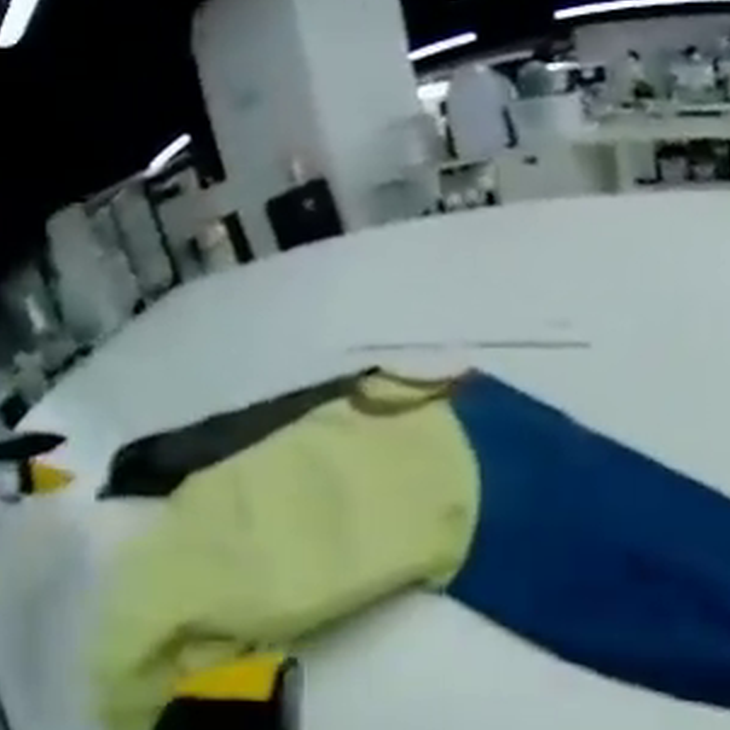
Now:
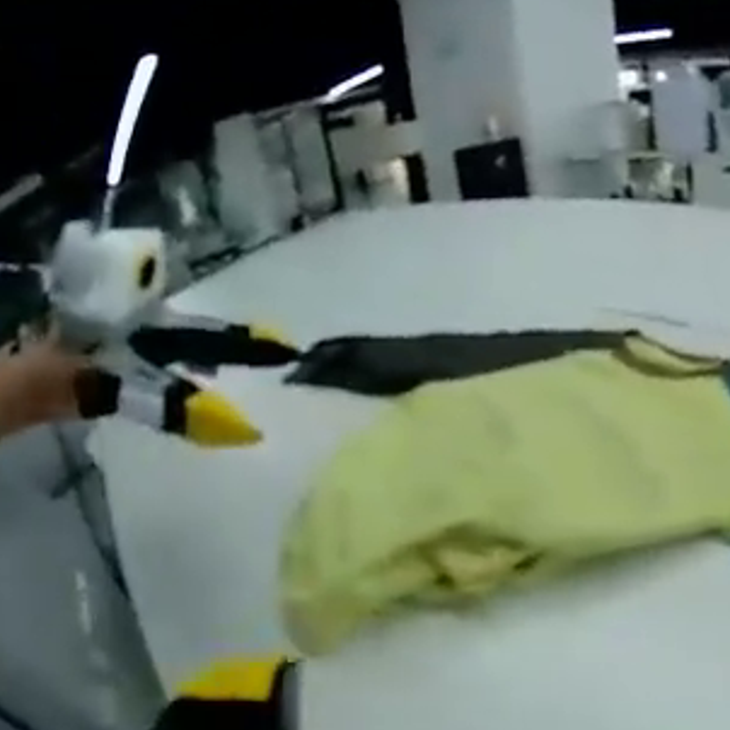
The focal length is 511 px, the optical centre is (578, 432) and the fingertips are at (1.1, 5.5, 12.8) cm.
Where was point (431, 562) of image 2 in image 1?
[175, 663]
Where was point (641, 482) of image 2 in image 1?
[352, 540]
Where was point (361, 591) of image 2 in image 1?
[134, 697]
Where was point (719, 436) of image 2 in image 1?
[432, 469]
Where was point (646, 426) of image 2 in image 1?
[366, 475]
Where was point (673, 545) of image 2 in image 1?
[380, 603]
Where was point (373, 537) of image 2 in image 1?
[135, 647]
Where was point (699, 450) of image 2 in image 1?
[409, 491]
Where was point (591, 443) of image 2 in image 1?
[310, 509]
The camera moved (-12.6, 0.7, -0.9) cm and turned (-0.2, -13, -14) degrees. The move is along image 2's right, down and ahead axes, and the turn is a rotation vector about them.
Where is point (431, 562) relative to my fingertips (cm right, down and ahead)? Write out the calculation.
Same point in image 1: (175, 663)
Lens distortion: too large to triangulate
Estimated depth ≈ 26.9 cm
Right of the camera ≈ -8.1 cm
Down from the camera ≈ 7.2 cm
Offset = (right, down, depth) − fingertips = (-8.1, 7.2, 26.9) − (1.1, 5.5, 12.8) = (-9.2, 1.7, 14.1) cm
Would the fingertips close on that exact spot? no
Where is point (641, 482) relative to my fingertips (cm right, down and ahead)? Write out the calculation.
Same point in image 1: (352, 540)
Lens distortion: too large to triangulate
Estimated depth ≈ 31.6 cm
Right of the camera = (x − centre x) × depth ÷ focal length = (641 − 578) × 31.6 ÷ 511 = 3.9 cm
Down from the camera = (y − centre y) × depth ÷ focal length = (482 − 432) × 31.6 ÷ 511 = 3.1 cm
Offset = (right, down, depth) − fingertips = (3.9, 3.1, 31.6) − (1.1, 5.5, 12.8) = (2.8, -2.4, 18.8) cm
Would the fingertips close on that exact spot? no
